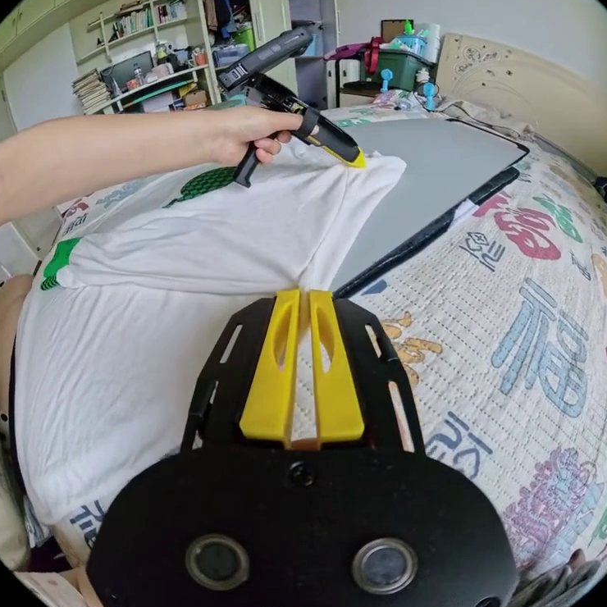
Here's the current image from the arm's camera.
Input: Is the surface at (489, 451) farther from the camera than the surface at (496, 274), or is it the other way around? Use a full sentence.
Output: Of the surface at (489, 451) and the surface at (496, 274), the camera is farther from the surface at (496, 274).
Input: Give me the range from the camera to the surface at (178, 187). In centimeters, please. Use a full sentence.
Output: From where the picture was taken, the surface at (178, 187) is about 40.3 centimeters away.
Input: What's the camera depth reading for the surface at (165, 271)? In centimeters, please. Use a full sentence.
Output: Measured from the camera, the surface at (165, 271) is 24.5 centimeters away.
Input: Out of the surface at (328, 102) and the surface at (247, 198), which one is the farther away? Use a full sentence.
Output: Of the surface at (328, 102) and the surface at (247, 198), the more distant from the viewpoint is the surface at (328, 102).
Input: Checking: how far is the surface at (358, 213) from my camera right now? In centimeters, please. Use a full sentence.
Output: The surface at (358, 213) appears at a camera distance of 26.7 centimeters.
